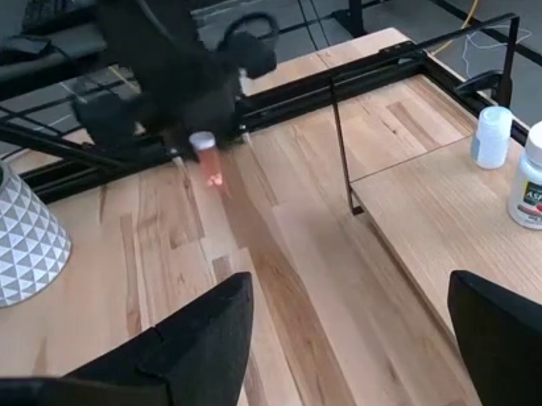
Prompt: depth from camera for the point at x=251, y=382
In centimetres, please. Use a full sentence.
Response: The point at x=251, y=382 appears at a camera distance of 38.6 centimetres.

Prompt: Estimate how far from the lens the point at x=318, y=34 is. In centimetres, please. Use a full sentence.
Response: The point at x=318, y=34 has a depth from the camera of 270.3 centimetres.

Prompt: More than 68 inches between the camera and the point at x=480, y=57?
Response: yes

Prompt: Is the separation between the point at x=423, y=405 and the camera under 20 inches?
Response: yes

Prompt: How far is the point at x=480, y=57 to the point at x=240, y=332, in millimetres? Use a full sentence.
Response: The point at x=480, y=57 and the point at x=240, y=332 sit about 2496 millimetres from each other.

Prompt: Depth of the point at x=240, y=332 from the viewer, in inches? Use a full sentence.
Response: The point at x=240, y=332 has a depth from the camera of 3.6 inches.

